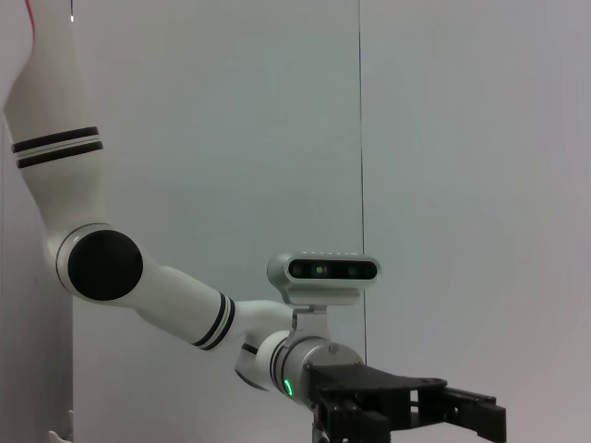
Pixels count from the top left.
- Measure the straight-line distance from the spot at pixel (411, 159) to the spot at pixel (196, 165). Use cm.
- 30 centimetres
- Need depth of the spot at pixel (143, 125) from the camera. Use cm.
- 76 centimetres
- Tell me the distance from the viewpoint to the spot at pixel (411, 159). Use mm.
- 801 millimetres
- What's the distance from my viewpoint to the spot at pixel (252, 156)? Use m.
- 0.78 metres
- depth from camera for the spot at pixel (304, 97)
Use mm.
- 785 millimetres
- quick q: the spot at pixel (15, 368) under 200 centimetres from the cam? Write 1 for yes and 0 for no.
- 1
